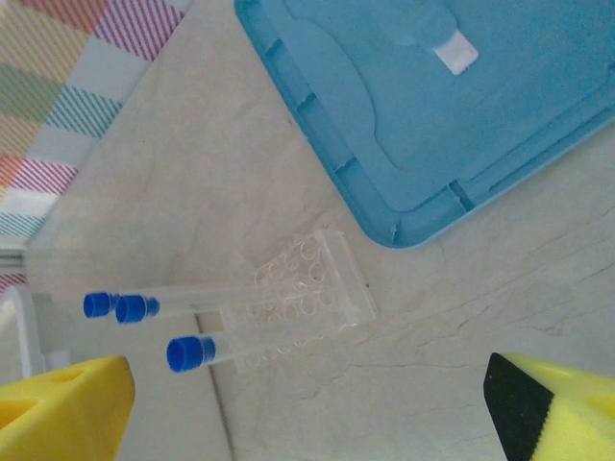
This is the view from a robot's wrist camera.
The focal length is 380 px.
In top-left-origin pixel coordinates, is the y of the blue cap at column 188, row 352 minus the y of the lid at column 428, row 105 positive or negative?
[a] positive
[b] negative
a
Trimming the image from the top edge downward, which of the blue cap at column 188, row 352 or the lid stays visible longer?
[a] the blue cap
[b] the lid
a
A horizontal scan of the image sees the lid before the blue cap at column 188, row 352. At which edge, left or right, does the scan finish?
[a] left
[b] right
a
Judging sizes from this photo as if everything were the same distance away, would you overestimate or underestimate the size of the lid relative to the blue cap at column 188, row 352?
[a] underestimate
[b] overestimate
a
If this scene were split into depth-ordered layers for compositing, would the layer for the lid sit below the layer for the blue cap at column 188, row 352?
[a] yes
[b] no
a
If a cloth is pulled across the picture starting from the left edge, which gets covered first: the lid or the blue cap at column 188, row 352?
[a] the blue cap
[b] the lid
a
